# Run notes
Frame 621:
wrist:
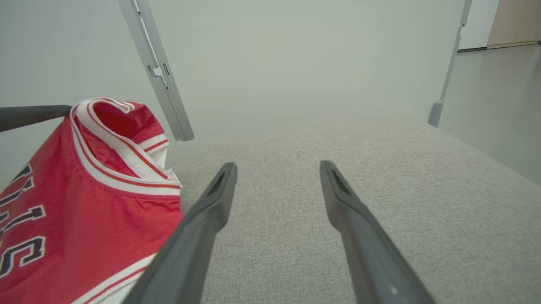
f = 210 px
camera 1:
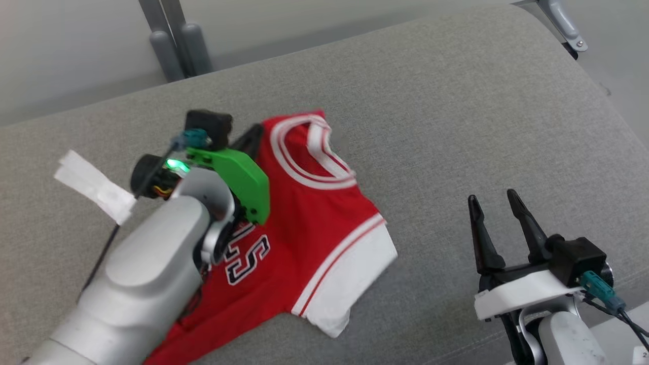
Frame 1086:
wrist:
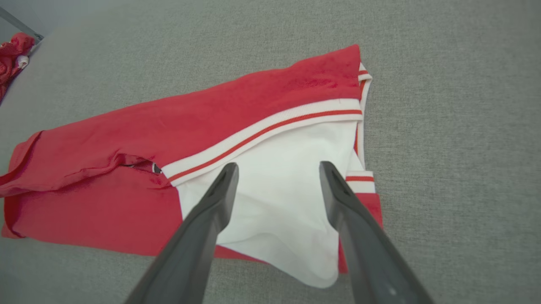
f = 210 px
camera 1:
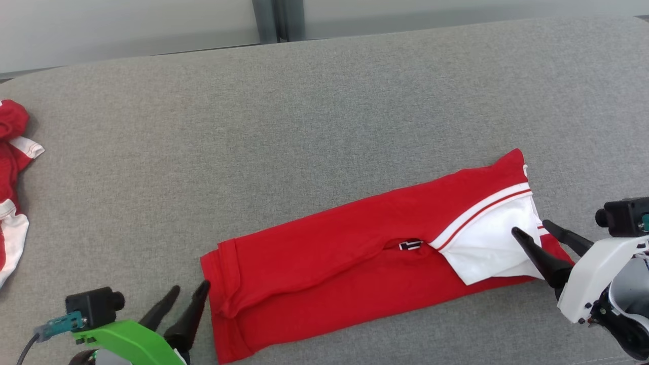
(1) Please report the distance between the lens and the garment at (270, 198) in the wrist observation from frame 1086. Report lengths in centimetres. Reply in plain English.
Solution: Approximately 14.9cm.
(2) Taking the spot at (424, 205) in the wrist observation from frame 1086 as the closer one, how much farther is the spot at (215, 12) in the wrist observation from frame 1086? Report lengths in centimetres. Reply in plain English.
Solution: Estimated 13.6cm.
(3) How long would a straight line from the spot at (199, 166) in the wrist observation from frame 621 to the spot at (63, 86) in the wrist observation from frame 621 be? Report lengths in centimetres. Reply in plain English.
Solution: About 66.4cm.
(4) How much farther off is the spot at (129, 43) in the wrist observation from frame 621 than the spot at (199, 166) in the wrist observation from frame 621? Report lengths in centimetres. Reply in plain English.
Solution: Looks like 26.2cm.
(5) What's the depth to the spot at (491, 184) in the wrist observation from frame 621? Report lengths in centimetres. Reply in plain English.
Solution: 24.6cm.
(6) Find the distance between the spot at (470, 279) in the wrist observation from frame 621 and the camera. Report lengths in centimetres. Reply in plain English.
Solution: Its depth is about 16.3cm.
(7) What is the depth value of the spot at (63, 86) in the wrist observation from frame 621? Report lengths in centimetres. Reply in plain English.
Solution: Roughly 64.3cm from the viewpoint.
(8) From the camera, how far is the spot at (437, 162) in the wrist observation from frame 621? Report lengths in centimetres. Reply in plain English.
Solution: It's roughly 29.0cm from the lens.
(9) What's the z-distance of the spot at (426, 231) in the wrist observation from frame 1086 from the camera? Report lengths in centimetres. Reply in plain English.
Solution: Maybe 12.9cm.
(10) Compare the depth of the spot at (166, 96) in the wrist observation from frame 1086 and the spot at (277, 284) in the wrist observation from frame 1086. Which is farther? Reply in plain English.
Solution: The spot at (166, 96) in the wrist observation from frame 1086.
